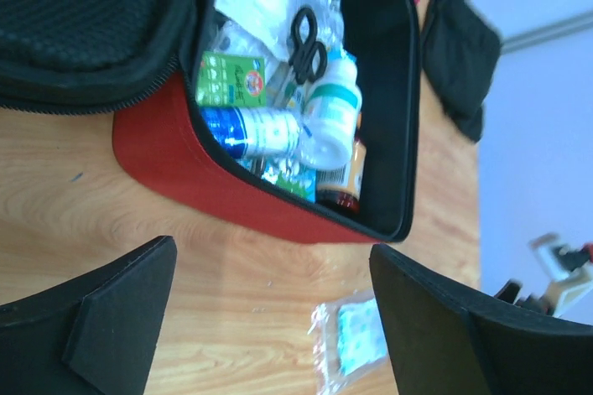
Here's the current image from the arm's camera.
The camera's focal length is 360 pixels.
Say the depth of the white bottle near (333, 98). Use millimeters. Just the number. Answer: 280
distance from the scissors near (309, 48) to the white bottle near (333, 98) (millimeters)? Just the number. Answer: 46
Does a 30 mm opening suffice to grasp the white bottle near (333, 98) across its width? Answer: no
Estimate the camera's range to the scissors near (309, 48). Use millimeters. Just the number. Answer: 286
